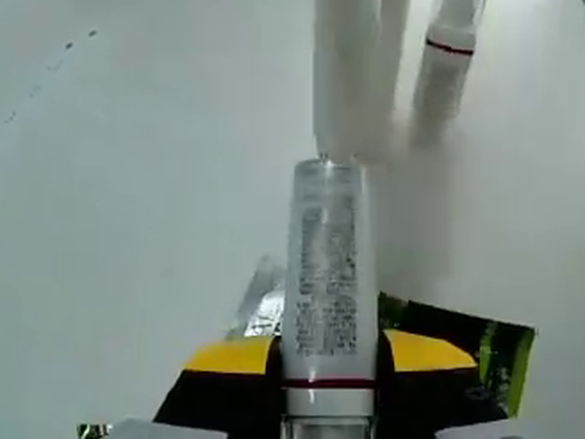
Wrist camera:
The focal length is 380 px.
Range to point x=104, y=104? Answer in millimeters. 297 mm.
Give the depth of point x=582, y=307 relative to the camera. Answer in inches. The camera is 6.9 in from point x=582, y=307.
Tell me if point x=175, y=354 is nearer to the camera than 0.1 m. no
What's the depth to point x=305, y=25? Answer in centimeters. Close to 33.0 cm.
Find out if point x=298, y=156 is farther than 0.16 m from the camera yes
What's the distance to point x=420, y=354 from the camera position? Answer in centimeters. 9.3 cm from the camera.
